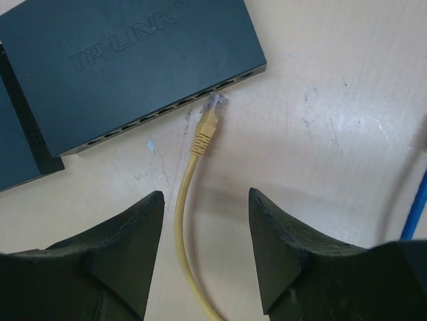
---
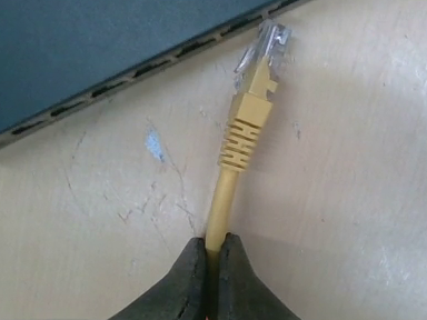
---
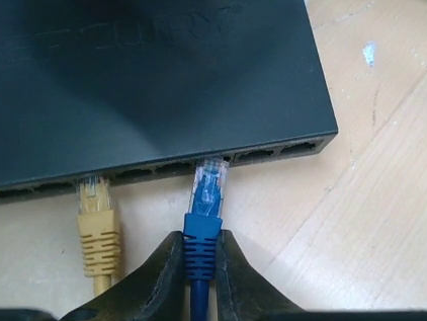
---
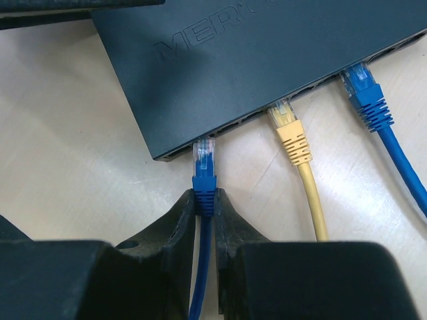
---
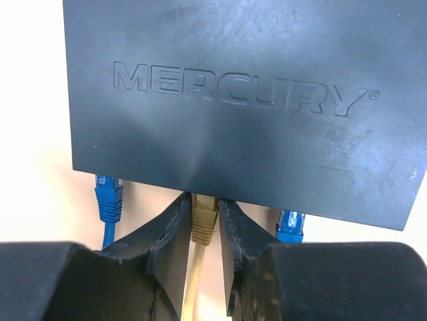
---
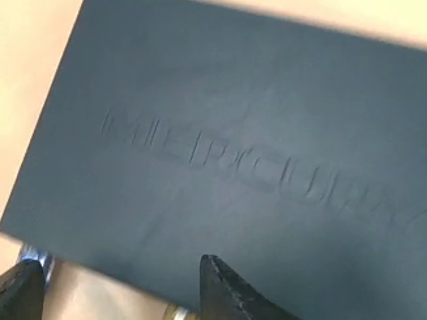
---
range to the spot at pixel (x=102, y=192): 17.1 cm.
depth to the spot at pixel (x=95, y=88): 18.0 cm.
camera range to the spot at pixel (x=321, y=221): 15.9 cm.
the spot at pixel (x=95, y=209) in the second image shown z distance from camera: 15.6 cm.
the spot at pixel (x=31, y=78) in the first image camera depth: 17.9 cm.
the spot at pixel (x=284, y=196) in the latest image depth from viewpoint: 16.3 cm.
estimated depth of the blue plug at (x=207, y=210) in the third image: 14.1 cm.
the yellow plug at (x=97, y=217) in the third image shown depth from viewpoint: 13.9 cm.
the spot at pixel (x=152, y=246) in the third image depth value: 15.1 cm.
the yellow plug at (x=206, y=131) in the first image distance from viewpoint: 17.4 cm.
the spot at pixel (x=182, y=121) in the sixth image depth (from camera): 17.3 cm.
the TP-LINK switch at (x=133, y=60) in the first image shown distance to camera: 16.6 cm.
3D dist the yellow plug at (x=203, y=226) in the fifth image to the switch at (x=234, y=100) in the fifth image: 6.6 cm.
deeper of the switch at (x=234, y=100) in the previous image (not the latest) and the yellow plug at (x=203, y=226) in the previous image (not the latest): The yellow plug.
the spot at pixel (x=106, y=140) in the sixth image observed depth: 17.5 cm.
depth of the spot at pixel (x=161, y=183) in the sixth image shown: 16.9 cm.
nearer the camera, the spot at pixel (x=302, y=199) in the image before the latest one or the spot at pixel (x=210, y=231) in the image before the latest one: The spot at pixel (x=302, y=199) in the image before the latest one.
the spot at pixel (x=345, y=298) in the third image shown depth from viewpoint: 14.6 cm.
